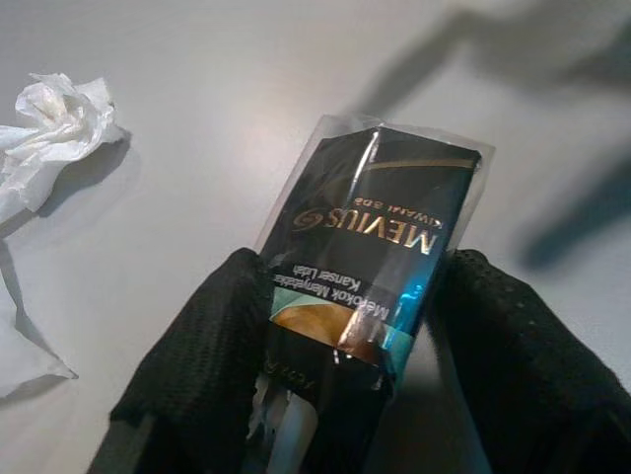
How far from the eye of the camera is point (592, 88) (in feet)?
0.409

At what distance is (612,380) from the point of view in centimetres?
5.8

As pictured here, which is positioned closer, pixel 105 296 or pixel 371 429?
pixel 371 429

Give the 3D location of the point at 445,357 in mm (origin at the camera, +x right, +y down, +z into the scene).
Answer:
(32, 31, 100)

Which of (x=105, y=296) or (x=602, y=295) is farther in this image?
(x=105, y=296)

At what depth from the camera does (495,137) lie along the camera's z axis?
0.414ft

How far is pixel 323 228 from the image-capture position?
0.323ft

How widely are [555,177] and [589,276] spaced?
0.103 feet

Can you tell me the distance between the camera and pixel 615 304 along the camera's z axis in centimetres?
9.3

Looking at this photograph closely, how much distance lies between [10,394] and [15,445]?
0.056 ft

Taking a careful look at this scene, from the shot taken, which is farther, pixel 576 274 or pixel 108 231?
pixel 108 231

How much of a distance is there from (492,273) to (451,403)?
33 mm

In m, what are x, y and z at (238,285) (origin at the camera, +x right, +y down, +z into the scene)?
(-0.017, 0.010, 0.084)

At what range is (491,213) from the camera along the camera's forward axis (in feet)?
0.374

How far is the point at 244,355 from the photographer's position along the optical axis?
7.5 centimetres

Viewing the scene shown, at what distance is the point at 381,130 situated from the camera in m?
0.109

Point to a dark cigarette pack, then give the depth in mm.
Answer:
(370, 247), 91 mm

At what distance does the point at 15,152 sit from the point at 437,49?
0.175 metres
